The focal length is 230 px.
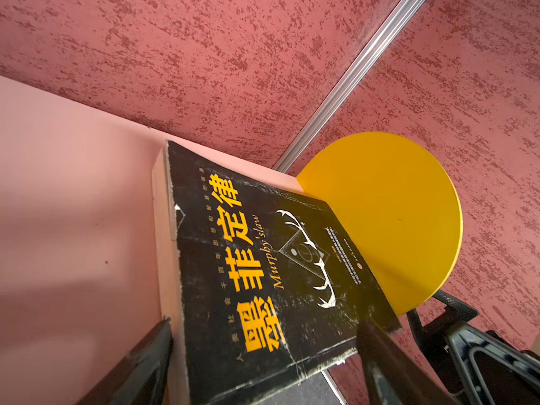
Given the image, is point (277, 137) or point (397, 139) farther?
point (277, 137)

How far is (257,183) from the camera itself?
8.43 inches

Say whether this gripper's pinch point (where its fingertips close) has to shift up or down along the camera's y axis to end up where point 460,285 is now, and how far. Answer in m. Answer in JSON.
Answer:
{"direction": "down", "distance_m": 0.130}

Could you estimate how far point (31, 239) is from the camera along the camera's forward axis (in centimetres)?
9.8

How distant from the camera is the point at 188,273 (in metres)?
0.11

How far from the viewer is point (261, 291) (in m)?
0.14

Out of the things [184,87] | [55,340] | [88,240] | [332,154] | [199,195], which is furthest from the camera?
[184,87]

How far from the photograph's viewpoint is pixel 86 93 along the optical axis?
281mm

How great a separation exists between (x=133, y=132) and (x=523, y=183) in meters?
0.69

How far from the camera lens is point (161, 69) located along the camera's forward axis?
0.32 metres

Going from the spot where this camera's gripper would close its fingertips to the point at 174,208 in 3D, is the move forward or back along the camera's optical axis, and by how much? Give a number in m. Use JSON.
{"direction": "forward", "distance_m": 0.033}

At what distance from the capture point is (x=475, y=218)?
51.8cm

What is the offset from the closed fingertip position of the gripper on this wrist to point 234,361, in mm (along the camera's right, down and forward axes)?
(-13, 15, 6)

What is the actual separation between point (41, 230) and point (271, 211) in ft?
0.47

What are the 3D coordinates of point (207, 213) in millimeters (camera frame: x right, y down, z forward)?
(-40, 6, 144)

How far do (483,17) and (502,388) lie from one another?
2.170 feet

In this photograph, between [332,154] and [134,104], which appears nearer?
[332,154]

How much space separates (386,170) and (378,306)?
129mm

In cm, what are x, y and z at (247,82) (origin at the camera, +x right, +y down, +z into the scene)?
(-4.3, -21.1, 42.7)

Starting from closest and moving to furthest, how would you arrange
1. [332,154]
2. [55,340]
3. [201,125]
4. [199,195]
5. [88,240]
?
[55,340] → [88,240] → [199,195] → [332,154] → [201,125]

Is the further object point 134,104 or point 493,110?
point 493,110

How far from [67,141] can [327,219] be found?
235 millimetres

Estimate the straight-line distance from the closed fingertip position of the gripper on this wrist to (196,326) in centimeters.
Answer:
2.9

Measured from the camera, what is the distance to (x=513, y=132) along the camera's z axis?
476 mm

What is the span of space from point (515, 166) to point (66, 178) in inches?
28.08

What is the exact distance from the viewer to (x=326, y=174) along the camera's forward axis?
30.0cm

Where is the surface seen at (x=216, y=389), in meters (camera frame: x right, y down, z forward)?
(-0.021, 0.068, 0.089)
